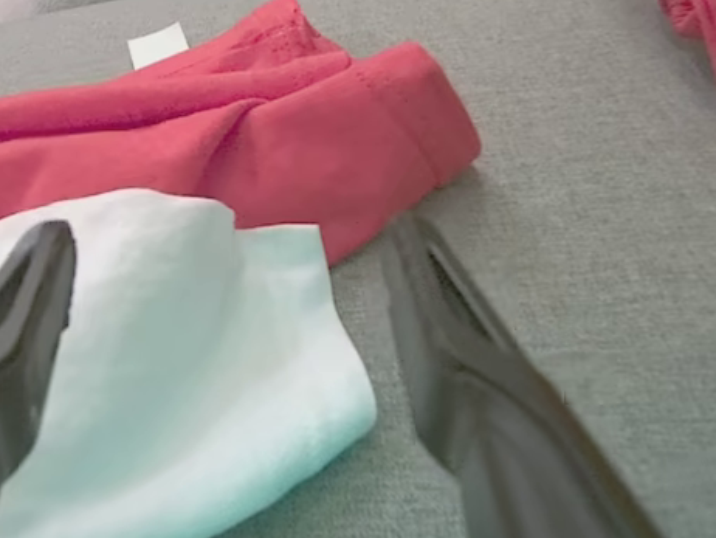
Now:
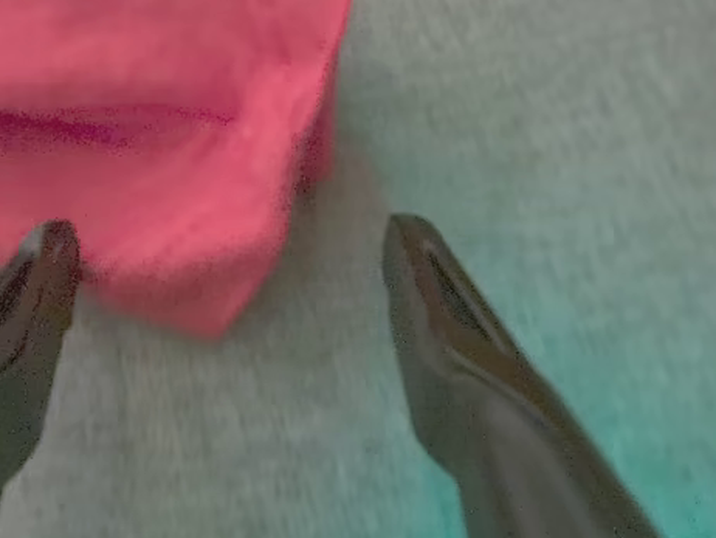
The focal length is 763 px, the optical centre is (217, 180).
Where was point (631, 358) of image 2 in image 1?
out of view
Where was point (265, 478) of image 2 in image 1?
out of view
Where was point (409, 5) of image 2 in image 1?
out of view
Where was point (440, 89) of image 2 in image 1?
out of view
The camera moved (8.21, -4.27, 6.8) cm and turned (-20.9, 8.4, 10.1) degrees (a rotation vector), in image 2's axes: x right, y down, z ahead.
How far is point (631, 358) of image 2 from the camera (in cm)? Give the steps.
Match in image 1: out of view, so can't triangulate
Depth ≈ 9.5 cm
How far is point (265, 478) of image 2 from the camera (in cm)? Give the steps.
Match in image 1: out of view, so can't triangulate
Depth ≈ 9.7 cm
